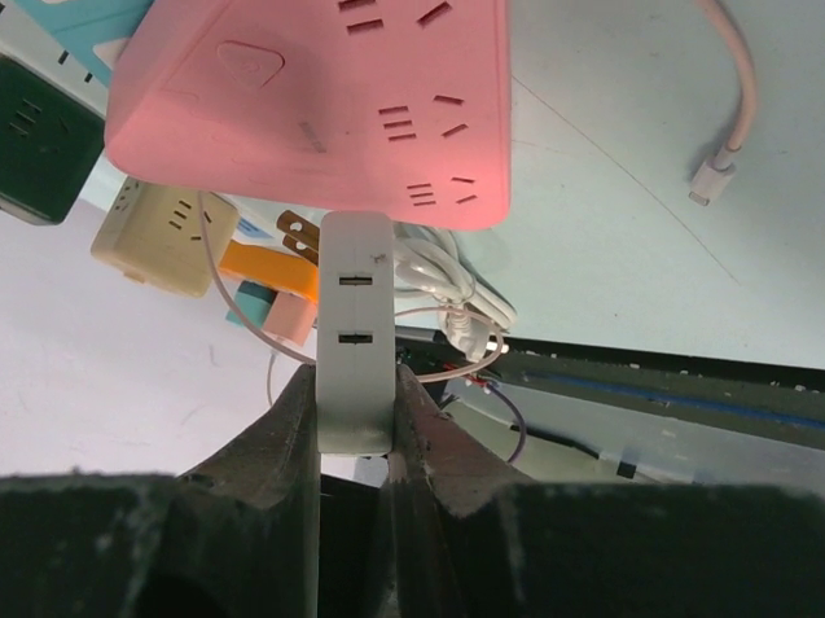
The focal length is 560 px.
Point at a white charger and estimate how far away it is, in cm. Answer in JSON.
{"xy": [355, 301], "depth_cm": 12.3}
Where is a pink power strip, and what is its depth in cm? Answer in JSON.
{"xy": [311, 100], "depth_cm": 12.8}
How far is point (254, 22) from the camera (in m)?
0.110
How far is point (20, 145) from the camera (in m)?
0.251
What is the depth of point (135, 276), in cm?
31.3
